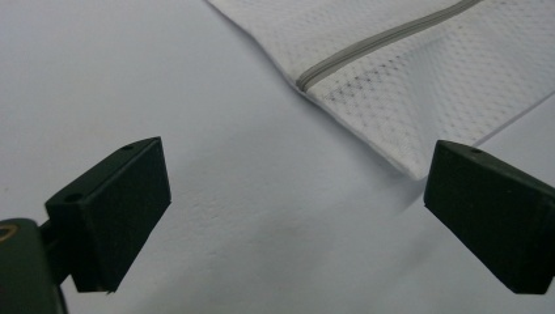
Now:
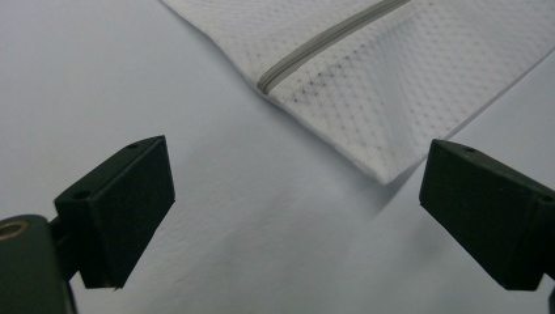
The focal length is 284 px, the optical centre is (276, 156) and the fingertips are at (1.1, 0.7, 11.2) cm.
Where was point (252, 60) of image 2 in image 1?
[293, 60]
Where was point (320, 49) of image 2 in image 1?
[357, 55]
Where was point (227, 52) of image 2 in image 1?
[267, 50]
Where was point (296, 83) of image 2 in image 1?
[334, 83]
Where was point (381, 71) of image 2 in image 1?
[414, 81]
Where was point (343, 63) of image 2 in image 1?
[379, 70]
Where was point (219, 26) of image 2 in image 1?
[261, 26]
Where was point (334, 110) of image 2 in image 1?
[369, 111]
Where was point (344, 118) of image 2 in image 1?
[380, 118]
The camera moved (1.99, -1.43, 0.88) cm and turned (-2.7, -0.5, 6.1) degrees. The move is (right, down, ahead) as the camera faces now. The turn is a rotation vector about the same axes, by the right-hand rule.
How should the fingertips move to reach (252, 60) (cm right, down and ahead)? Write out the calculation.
In image 1: (293, 60)
Lens distortion: small
Corrected for the turn = (293, 60) rotated by (2.7, 0.5, -6.1) degrees = (285, 43)
Parallax in x = 285 - 252 = 33 px
Pixels from centre = 285 - 276 = 9 px
Depth = (focal length × move right - pixels from centre × move ahead) / parallax = (284 × 1.99 - 9 × 0.88) / 33 = (565.16 - 7.92) / 33 = 557.24 / 33 = 16.9 cm
Right of the camera = (x - centre x) × depth / focal length = (252 - 276) × 16.9 / 284 = -1.4 cm
Down from the camera = (y - centre y) × depth / focal length = (60 - 156) × 16.9 / 284 = -5.7 cm
From the fingertips = (right, down, depth) - fingertips = (-1.4, -5.7, 16.9) - (1.1, 0.7, 11.2) = (-2.5, -6.4, 5.7) cm
Between the fingers? no
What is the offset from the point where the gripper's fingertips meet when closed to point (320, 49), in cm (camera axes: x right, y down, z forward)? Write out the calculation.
In image 1: (357, 55)
Lens distortion: small
Corrected for the turn = (357, 55) rotated by (2.7, 0.5, -6.1) degrees = (349, 31)
Parallax in x = 349 - 320 = 29 px
Pixels from centre = 349 - 276 = 73 px
Depth = (focal length × move right - pixels from centre × move ahead) / parallax = (284 × 1.99 - 73 × 0.88) / 29 = (565.16 - 64.24) / 29 = 500.92 / 29 = 17.3 cm
Right of the camera = (x - centre x) × depth / focal length = (320 - 276) × 17.3 / 284 = 2.7 cm
Down from the camera = (y - centre y) × depth / focal length = (49 - 156) × 17.3 / 284 = -6.5 cm
From the fingertips = (right, down, depth) - fingertips = (2.7, -6.5, 17.3) - (1.1, 0.7, 11.2) = (1.6, -7.2, 6.1) cm
Between the fingers? no
